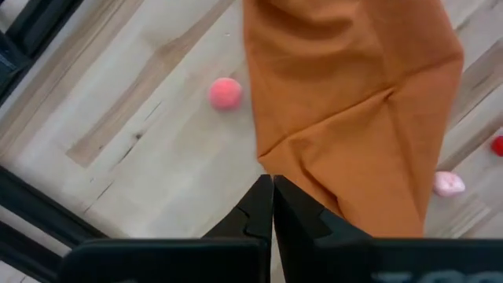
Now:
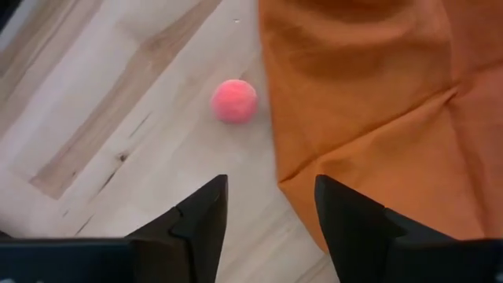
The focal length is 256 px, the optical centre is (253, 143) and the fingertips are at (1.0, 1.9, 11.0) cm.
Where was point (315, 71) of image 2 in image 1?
[285, 72]
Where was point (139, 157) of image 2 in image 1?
[151, 136]
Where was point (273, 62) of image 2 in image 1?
[254, 65]
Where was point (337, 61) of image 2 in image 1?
[301, 66]
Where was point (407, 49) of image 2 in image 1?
[352, 59]
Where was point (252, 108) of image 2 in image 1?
[238, 99]
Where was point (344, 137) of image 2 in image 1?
[306, 123]
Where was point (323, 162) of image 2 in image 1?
[291, 140]
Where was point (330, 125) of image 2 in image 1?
[296, 113]
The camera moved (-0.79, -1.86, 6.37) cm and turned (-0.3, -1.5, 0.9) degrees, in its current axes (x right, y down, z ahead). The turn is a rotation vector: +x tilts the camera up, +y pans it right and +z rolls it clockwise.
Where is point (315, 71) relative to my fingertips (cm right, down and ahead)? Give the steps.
Same point in image 1: (285, 72)
Lens distortion: small
With the camera's turn undone = (285, 72) rotated by (0.3, 1.5, -0.9) degrees = (291, 70)
Parallax in x = 291 - 315 = -24 px
Pixels from centre = 291 - 253 = 38 px
Depth = (focal length × move right - pixels from centre × move ahead) / parallax = (256 × (-0.79) - 38 × 6.37) / (-24) = (-202.24 - 242.06) / (-24) = -444.3 / (-24) = 18.5 cm
Right of the camera = (x - centre x) × depth / focal length = (315 - 253) × 18.5 / 256 = 4.5 cm
Down from the camera = (y - centre y) × depth / focal length = (71 - 143) × 18.5 / 256 = -5.2 cm
From the fingertips = (right, down, depth) - fingertips = (4.5, -5.2, 18.5) - (1.0, 1.9, 11.0) = (3.5, -7.1, 7.5) cm
If I closed now, would that point be between the fingertips? no
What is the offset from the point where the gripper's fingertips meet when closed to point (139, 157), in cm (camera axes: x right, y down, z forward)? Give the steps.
Same point in image 1: (151, 136)
Lens distortion: small
With the camera's turn undone = (151, 136) rotated by (0.3, 1.5, -0.9) degrees = (159, 136)
Parallax in y = 136 - 157 = -21 px
Pixels from centre = 136 - 143 = -7 px
Depth = (focal length × move down - pixels from centre × move ahead) / parallax = (256 × (-1.86) - (-7) × 6.37) / (-21) = (-476.16 - (-44.59)) / (-21) = -431.57 / (-21) = 20.6 cm
Right of the camera = (x - centre x) × depth / focal length = (139 - 253) × 20.6 / 256 = -9.2 cm
Down from the camera = (y - centre y) × depth / focal length = (157 - 143) × 20.6 / 256 = 1.1 cm
From the fingertips = (right, down, depth) - fingertips = (-9.2, 1.1, 20.6) - (1.0, 1.9, 11.0) = (-10.2, -0.8, 9.6) cm
If I closed now, would that point be between the fingertips? no
